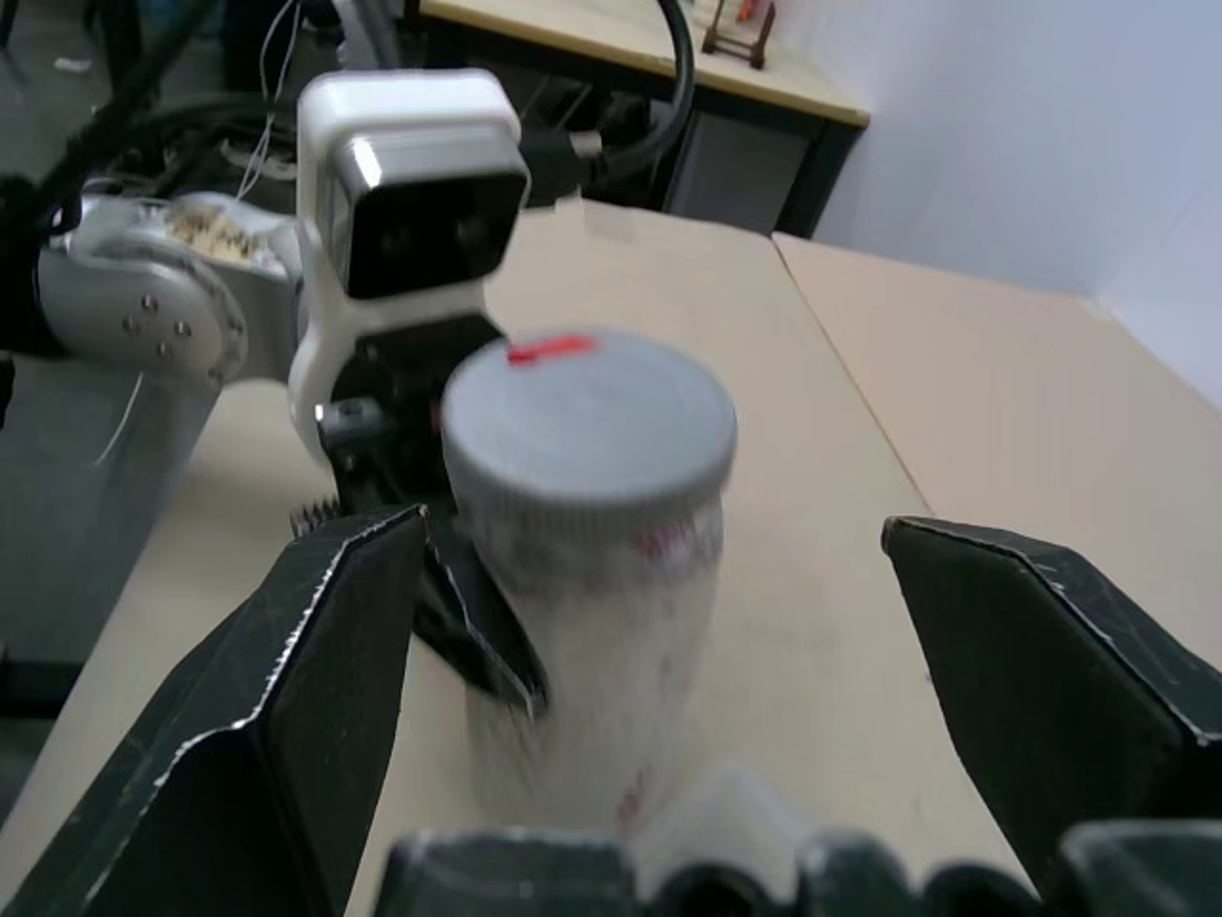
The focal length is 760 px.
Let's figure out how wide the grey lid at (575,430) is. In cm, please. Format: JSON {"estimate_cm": 5.5}
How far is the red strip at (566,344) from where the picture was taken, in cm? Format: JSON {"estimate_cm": 15.7}
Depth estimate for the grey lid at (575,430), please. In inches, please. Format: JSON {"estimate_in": 5.4}
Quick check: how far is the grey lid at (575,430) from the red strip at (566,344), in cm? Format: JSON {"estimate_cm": 2.6}
